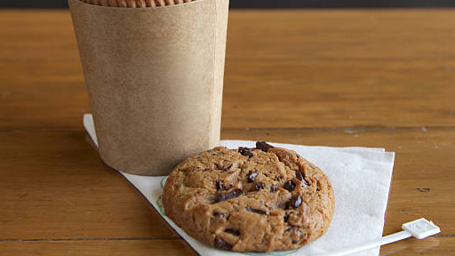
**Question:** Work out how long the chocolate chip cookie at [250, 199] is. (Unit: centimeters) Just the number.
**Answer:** 8.4

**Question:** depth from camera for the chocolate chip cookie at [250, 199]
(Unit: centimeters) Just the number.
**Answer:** 40.1

